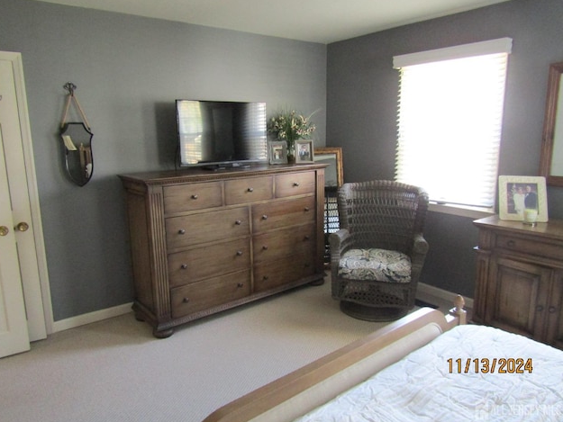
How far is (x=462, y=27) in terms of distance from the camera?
10.7ft

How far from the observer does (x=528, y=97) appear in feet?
9.70

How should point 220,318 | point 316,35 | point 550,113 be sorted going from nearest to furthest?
1. point 550,113
2. point 220,318
3. point 316,35

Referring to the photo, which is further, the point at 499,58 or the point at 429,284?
the point at 429,284

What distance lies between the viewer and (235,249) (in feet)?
11.0

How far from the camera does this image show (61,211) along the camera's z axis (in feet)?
10.1

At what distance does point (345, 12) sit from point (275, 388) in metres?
2.98

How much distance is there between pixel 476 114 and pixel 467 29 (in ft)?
2.27

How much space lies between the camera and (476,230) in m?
3.39

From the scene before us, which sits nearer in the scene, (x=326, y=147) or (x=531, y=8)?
(x=531, y=8)

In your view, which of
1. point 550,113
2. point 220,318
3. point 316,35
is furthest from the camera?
point 316,35

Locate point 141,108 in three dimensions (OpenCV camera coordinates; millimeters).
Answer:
(-1168, -859, 3313)

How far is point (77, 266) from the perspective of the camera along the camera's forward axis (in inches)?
126

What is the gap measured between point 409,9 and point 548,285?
7.60 ft

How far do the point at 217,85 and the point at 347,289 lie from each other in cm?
220

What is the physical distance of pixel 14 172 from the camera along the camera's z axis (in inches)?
112

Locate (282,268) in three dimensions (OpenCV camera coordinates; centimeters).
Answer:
(1, 54, 370)

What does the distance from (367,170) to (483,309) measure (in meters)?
1.87

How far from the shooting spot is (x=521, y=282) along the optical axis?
2643mm

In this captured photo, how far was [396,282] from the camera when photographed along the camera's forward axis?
314cm

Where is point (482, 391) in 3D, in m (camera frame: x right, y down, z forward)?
(0.69, 0.63, 1.37)

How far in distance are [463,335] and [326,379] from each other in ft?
2.31

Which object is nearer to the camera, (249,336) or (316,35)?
(249,336)
